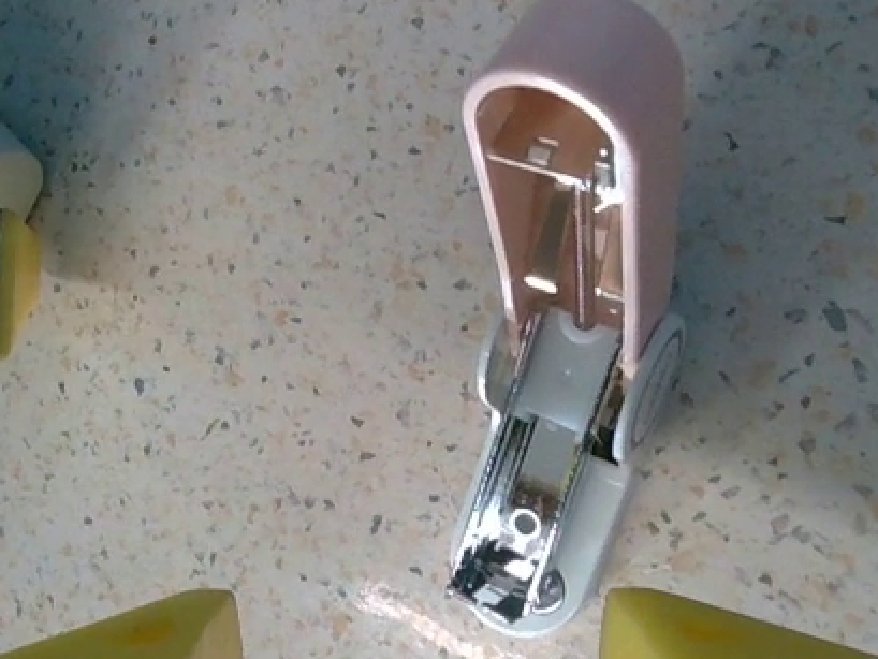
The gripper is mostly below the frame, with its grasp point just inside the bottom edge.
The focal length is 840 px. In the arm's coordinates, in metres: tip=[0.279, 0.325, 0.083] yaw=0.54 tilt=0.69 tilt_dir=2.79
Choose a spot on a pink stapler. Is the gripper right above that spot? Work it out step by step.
Pink stapler: at (578, 228)
Going straight down, the gripper lands at: (573, 537)
Error right in the image ≈ 0.010 m
Error up in the image ≈ 0.049 m
Image right, in the arm's axes = (cos(yaw), sin(yaw)) = (cos(0.54), sin(0.54)) = (0.858, 0.514)
Image up, in the arm's axes = (-sin(yaw), cos(yaw)) = (-0.514, 0.858)
Move = error right × image right + error up × image up = 0.010 × (0.858, 0.514) + 0.049 × (-0.514, 0.858) = (-0.017, 0.047) m
New position = tip + move = (0.279, 0.325) + (-0.017, 0.047) = (0.262, 0.372) m
Distance to move = √((-0.017)² + 0.047²) = 0.050 m
Lined up (within 0.02 m)? 0.050 ≥ 0.02, so no
